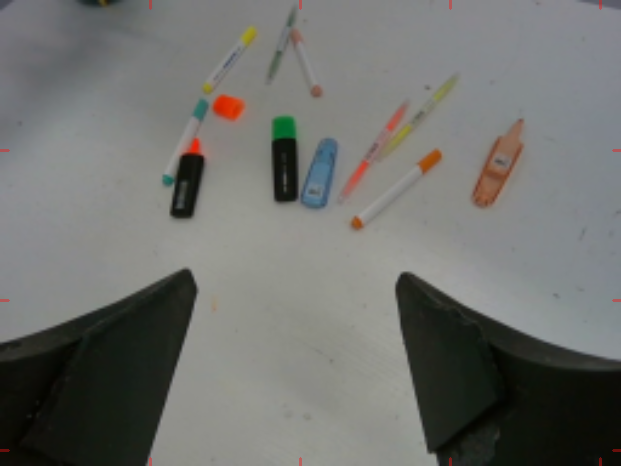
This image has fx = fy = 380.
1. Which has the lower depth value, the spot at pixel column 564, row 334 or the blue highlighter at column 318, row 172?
The spot at pixel column 564, row 334.
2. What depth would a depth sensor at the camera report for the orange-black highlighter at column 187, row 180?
About 41.1 centimetres.
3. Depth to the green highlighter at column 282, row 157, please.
About 40.7 centimetres.
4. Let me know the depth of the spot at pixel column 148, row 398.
About 10.9 centimetres.
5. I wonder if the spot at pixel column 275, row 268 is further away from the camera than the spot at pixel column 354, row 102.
No.
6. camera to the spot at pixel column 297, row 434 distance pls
About 30.1 centimetres.
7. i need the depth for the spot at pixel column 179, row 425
About 31.5 centimetres.
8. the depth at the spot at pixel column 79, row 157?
About 46.4 centimetres.
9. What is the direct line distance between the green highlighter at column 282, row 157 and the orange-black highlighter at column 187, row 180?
About 10.6 centimetres.
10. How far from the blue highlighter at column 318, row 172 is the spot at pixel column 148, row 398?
About 31.3 centimetres.
